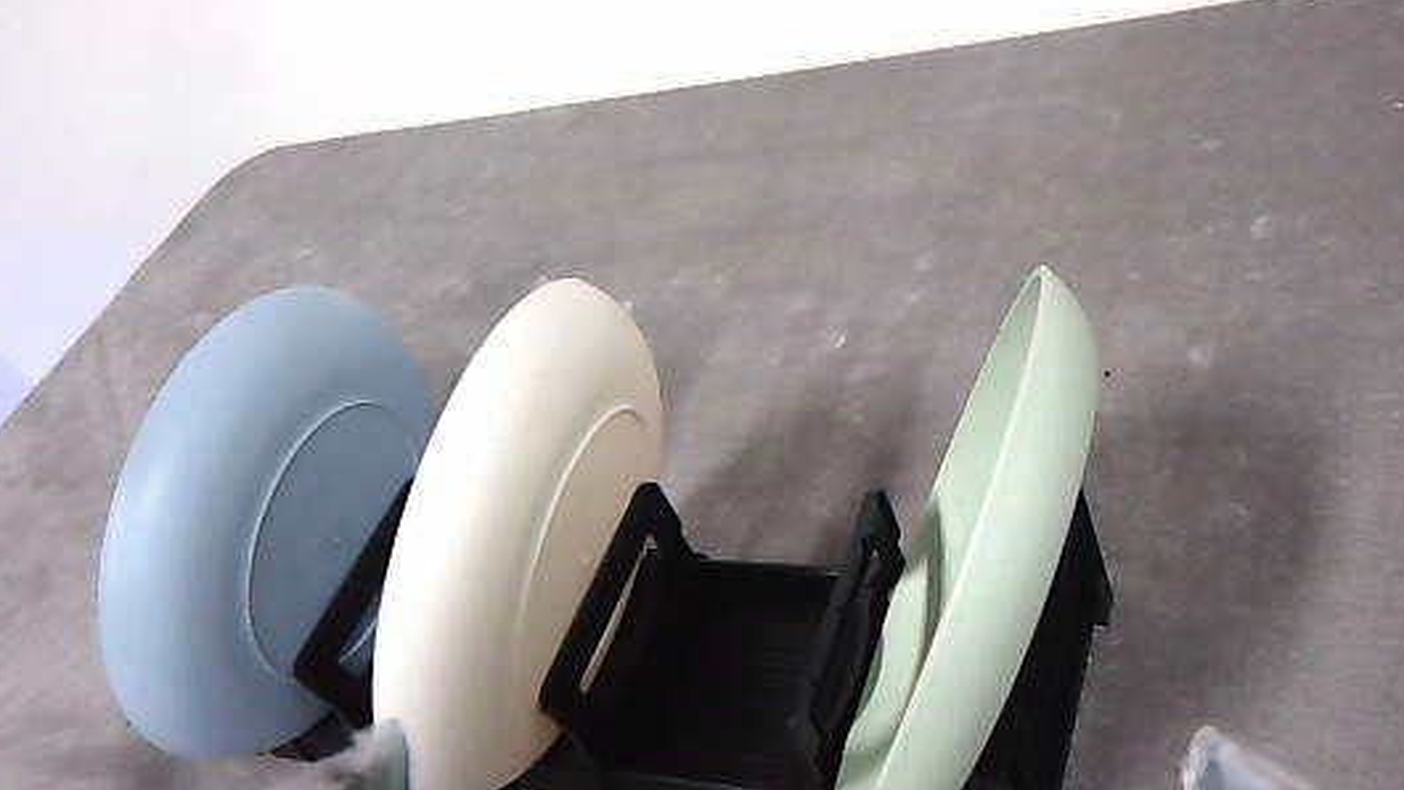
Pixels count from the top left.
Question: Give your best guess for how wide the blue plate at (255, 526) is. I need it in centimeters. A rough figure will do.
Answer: 10

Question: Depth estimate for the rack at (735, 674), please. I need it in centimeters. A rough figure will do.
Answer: 50

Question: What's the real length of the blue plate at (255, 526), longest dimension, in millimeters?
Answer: 182

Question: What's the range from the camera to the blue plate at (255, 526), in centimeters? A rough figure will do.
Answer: 43

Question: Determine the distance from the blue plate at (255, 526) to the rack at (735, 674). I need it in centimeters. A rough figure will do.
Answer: 19

